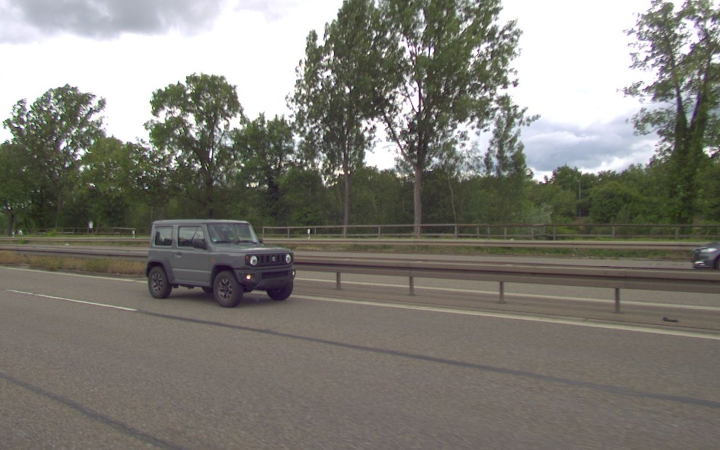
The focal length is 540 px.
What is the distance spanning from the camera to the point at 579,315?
8.98 metres

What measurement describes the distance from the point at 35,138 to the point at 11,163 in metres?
7.63

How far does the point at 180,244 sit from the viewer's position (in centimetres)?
1113

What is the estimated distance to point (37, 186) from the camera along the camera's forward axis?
65.0 meters

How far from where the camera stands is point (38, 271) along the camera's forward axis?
18.1 meters

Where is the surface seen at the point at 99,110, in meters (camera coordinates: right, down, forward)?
(-33.63, -14.34, 67.71)

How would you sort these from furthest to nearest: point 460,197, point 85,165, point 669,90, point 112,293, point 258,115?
point 85,165 > point 258,115 > point 460,197 > point 669,90 > point 112,293

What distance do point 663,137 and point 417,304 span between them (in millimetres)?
27858

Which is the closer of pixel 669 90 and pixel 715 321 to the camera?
pixel 715 321

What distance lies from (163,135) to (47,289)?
113 ft

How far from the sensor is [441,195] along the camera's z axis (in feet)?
145

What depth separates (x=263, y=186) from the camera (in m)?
44.9

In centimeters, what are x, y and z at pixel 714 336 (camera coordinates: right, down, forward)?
(449, 138, 729)

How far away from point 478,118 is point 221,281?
93.5 ft

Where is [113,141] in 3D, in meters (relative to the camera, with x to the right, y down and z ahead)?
(-29.00, -9.55, 61.88)

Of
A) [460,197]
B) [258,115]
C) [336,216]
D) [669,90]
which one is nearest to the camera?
[669,90]

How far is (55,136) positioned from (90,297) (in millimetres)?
62381

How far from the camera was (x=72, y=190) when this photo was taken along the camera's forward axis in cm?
6553

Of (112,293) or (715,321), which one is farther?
(112,293)

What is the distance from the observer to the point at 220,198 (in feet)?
163

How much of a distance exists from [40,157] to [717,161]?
67.7 meters

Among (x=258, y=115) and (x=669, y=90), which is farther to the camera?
(x=258, y=115)

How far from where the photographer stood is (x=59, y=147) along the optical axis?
63478 mm
